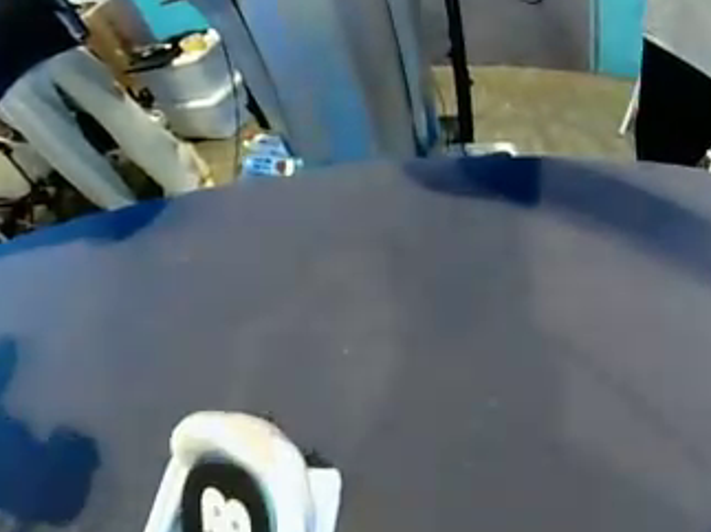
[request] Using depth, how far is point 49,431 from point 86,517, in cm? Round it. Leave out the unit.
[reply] 11
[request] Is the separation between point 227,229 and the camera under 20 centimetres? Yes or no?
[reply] No.
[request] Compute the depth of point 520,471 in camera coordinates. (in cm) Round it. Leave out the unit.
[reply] 28
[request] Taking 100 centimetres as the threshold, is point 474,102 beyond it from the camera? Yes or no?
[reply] Yes.
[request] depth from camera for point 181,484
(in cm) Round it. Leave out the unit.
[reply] 22
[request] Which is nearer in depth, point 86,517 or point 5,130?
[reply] point 86,517
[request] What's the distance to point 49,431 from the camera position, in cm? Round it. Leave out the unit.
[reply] 35
